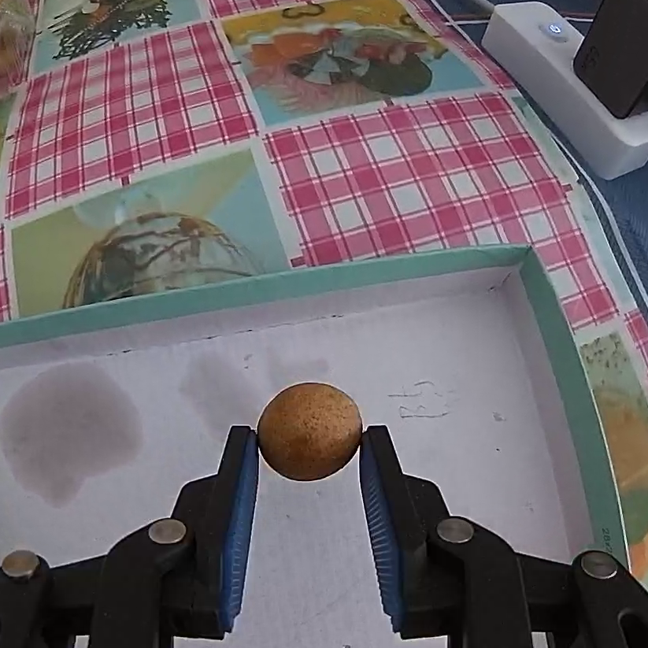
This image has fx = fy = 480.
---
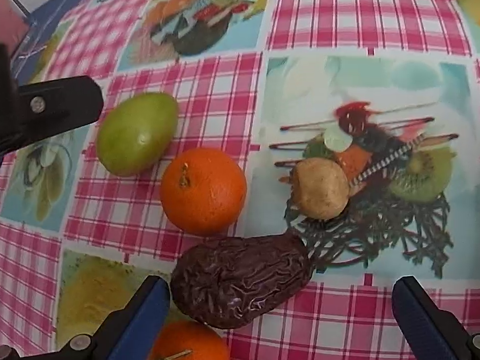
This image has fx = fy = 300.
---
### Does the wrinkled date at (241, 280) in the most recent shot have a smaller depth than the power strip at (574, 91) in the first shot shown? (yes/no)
Yes.

